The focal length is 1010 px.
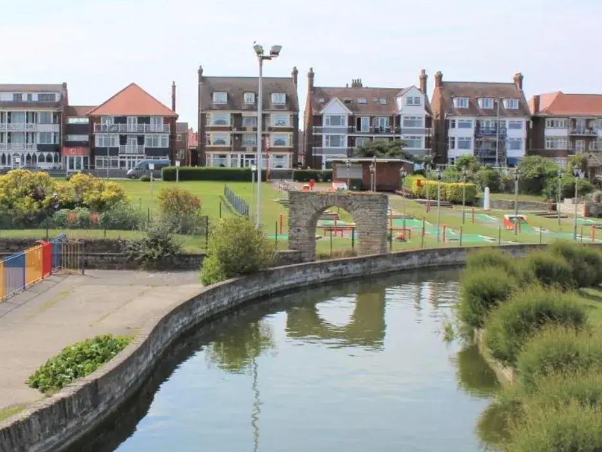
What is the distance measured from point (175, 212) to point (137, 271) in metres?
6.81

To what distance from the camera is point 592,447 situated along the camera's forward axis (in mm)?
12288

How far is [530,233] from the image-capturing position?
5382 centimetres

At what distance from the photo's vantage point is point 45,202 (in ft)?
140

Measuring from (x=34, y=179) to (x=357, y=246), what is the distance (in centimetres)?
1427

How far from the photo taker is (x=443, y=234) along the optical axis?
1967 inches

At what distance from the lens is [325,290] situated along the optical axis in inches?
1477

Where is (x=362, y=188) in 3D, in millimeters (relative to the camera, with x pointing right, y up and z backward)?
(4245, 2615, -72029)

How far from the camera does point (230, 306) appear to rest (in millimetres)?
31945

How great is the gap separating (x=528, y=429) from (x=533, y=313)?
353 inches

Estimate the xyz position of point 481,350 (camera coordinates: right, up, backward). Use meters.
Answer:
(4.53, -3.15, -26.21)

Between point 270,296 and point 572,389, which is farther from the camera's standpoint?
point 270,296

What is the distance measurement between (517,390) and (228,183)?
61709mm

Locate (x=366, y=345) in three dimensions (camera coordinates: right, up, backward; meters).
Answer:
(1.72, -3.21, -27.36)

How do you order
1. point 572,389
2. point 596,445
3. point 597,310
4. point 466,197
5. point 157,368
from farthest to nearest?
point 466,197 > point 597,310 > point 157,368 > point 572,389 > point 596,445

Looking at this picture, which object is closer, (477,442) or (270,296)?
(477,442)

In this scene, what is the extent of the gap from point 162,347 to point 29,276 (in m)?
8.13

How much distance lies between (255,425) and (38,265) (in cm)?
1483

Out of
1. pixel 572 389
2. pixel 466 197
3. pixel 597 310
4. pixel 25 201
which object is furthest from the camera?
pixel 466 197

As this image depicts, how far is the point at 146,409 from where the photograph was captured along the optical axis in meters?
19.8

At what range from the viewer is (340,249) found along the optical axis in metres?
43.7

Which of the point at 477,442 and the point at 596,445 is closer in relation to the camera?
the point at 596,445

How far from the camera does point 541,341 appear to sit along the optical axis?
60.2 feet
